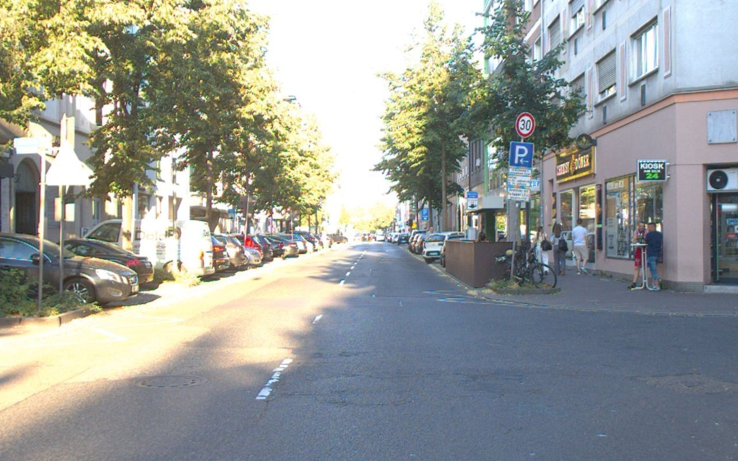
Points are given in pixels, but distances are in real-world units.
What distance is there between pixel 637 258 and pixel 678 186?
2286 millimetres

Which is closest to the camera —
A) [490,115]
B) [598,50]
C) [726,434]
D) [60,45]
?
[726,434]

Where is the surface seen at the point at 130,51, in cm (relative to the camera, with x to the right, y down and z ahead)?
(-677, -483, 2658)

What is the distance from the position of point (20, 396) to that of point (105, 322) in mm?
8014

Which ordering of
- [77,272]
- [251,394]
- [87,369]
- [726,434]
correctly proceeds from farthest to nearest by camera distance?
[77,272]
[87,369]
[251,394]
[726,434]

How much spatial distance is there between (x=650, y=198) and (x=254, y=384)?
61.3 ft

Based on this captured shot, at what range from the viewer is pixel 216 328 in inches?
618

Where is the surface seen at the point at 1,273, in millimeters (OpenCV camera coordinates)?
(-7231, 806, 18528)

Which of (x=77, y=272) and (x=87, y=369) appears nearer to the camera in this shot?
(x=87, y=369)

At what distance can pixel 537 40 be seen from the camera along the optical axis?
133 feet

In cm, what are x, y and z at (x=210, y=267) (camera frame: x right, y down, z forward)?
(-504, 111, 2968)

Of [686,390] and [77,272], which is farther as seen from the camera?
[77,272]

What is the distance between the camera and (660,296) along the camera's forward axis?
69.2ft

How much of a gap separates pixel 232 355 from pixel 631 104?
17.3 m

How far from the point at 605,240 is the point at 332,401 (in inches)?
857

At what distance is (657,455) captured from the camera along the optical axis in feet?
21.5

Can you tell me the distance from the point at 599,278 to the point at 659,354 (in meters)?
16.8

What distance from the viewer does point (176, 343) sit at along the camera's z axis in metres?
13.4

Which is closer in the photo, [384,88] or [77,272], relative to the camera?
[77,272]

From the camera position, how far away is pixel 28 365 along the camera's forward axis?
36.0 feet

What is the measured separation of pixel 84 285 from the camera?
18572 mm

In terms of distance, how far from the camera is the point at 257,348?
503 inches

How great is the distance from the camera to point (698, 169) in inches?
851
